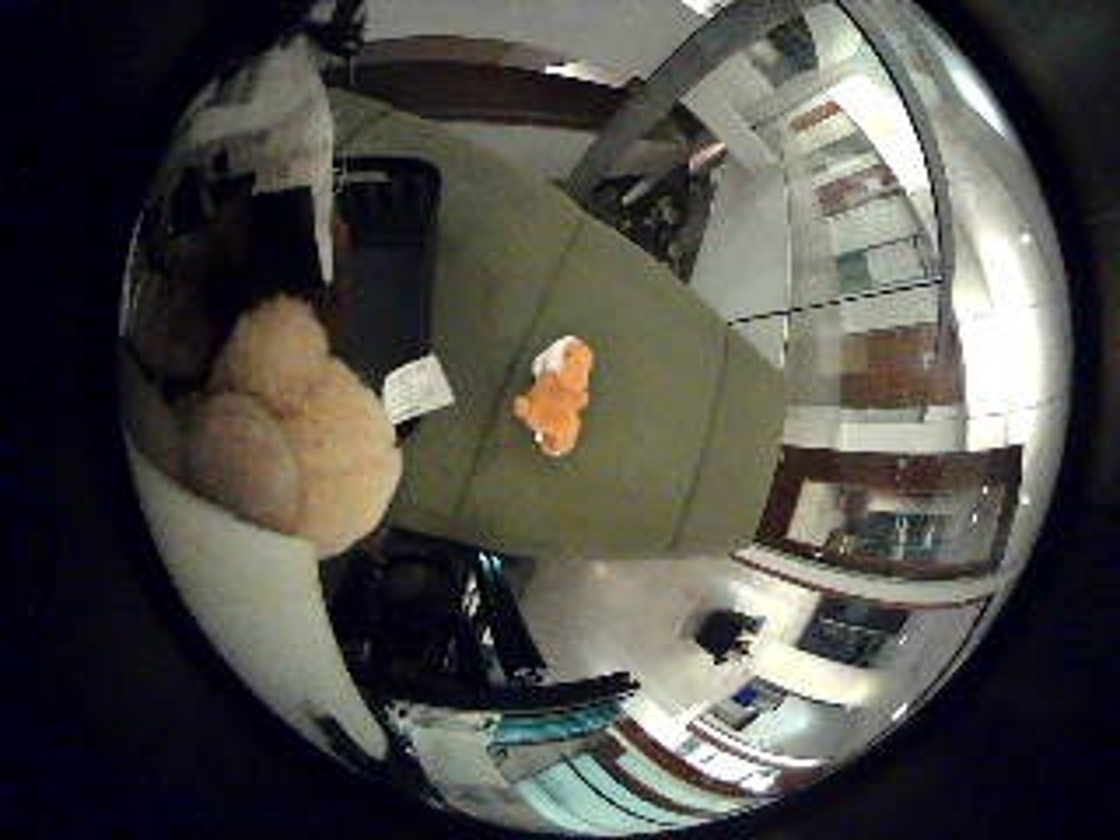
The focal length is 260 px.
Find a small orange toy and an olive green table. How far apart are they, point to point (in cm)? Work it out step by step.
Small orange toy: at (554, 393), depth ~ 41.5 cm
Olive green table: at (596, 281), depth ~ 56.2 cm
Difference in the image plane ~ 23.5 cm
Depth difference = 56.2 - 41.5 = 14.7 cm
Distance = sqrt(difference in the image plane**2 + depth difference**2) = sqrt(23.5**2 + 14.7**2) = 27.7 cm
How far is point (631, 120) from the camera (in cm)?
340.2
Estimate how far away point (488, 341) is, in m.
0.442
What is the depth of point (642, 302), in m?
0.620
